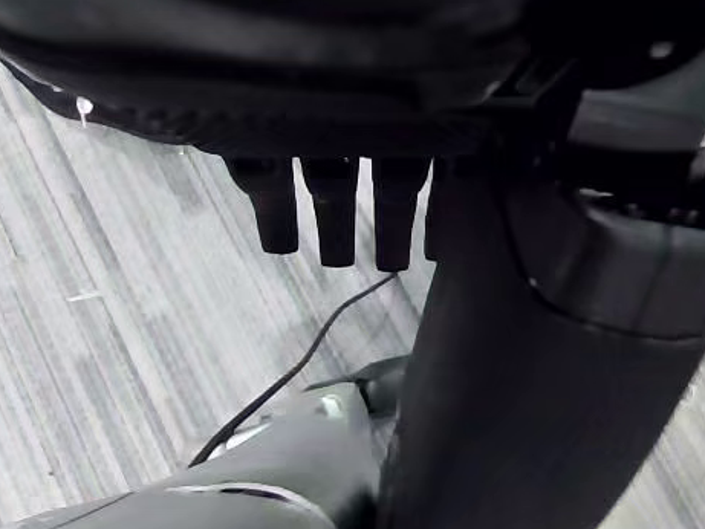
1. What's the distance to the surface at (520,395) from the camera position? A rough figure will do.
6 cm
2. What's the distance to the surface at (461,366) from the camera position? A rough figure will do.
7 cm
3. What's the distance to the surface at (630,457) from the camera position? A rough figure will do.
6 cm
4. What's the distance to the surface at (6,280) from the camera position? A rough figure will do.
68 cm
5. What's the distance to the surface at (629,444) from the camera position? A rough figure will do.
6 cm
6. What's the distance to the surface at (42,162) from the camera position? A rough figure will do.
71 cm
